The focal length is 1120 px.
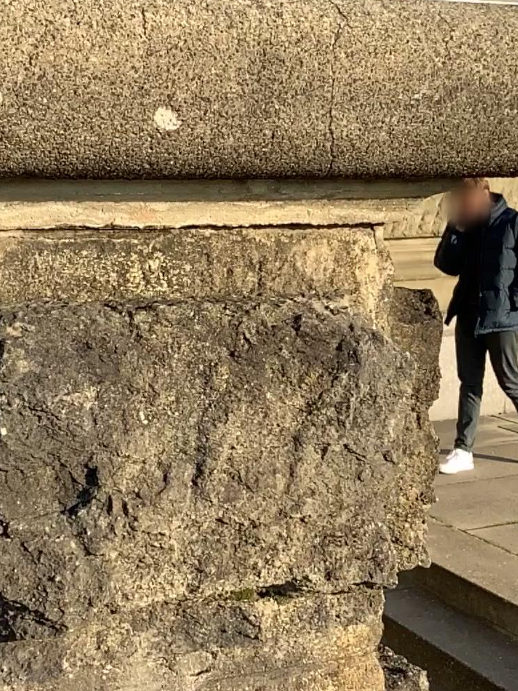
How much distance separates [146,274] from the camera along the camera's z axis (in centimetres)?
96

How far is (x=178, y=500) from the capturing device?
35.8 inches

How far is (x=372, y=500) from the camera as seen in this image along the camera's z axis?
101cm

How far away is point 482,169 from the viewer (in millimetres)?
959

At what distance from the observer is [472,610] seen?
465 cm

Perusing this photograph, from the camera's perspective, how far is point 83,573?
2.90 feet

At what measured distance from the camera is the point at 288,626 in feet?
3.36

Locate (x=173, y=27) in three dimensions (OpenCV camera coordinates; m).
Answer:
(-0.06, -0.23, 0.81)

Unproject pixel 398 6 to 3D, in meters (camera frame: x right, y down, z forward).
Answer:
(0.11, -0.27, 0.90)

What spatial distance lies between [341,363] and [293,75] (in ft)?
0.83

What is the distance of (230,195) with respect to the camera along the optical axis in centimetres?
101

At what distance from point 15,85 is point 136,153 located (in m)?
0.11

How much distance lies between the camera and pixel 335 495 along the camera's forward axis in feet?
3.22

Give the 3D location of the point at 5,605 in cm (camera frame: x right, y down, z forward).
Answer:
(-20, 21, 88)
